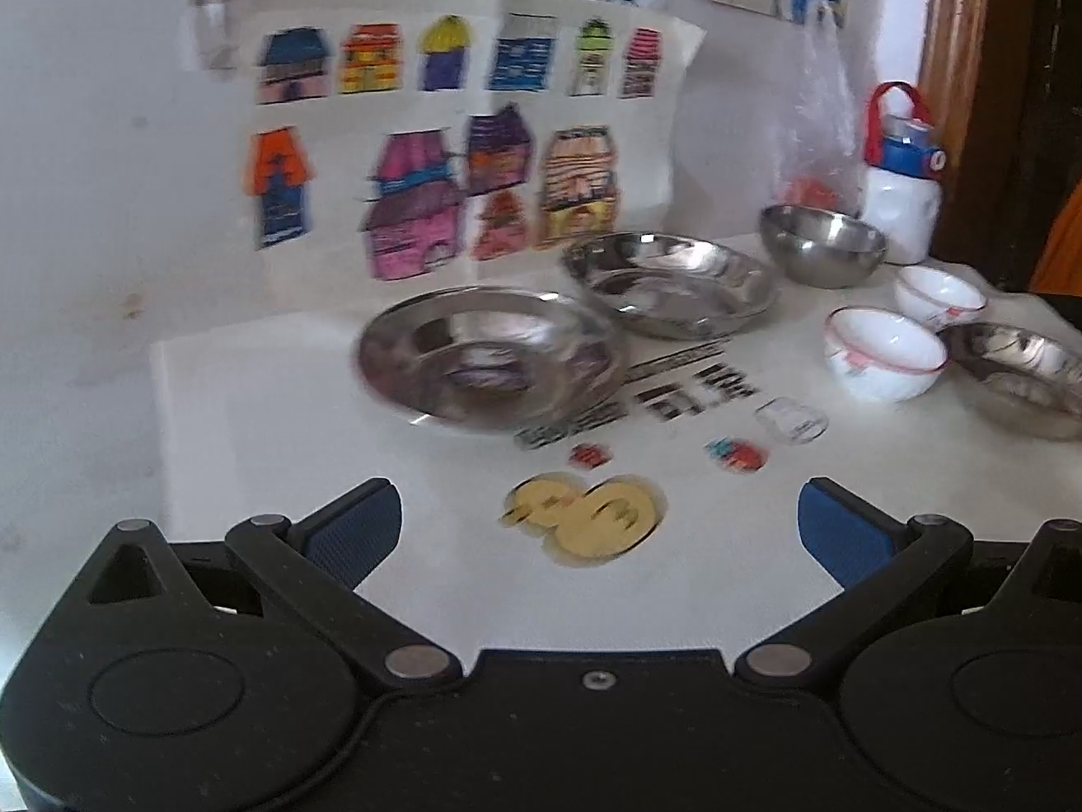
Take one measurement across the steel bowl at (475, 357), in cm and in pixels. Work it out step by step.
Real span ≈ 15.7 cm
Edges: (355, 359), (625, 359)
Apparent span = 625 - 355 = 270 px
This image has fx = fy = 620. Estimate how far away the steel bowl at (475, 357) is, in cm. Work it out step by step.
Distance = focal length · real span / apparent span = 620 · 15.7 / 270 = 36.1 cm
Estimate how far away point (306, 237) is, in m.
0.40
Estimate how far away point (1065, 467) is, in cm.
32.4
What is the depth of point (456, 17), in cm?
38.7
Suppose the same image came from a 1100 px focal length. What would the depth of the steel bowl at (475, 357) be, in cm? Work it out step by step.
Distance = focal length · real span / apparent span = 1100 · 15.7 / 270 = 64.0 cm
